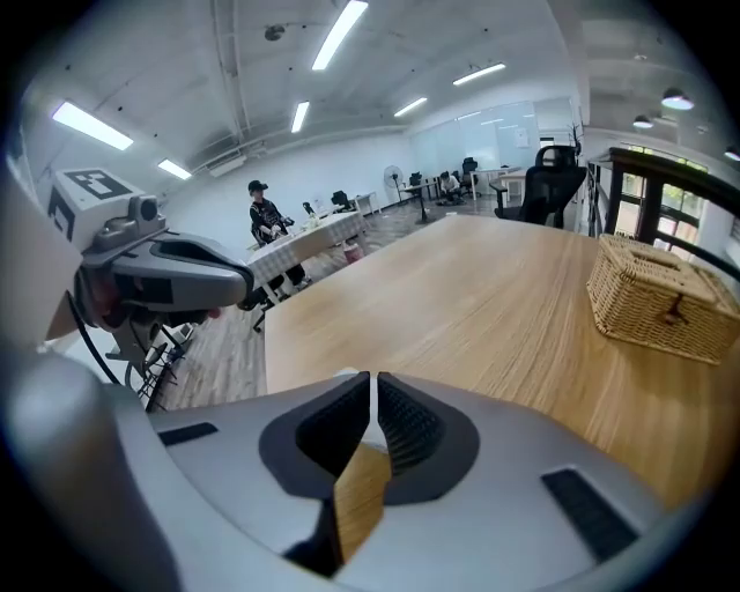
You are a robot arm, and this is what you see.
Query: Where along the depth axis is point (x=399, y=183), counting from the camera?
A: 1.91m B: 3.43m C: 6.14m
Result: C
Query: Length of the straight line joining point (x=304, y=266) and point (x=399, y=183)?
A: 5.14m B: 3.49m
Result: A
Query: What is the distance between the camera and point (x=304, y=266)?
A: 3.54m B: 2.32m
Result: A
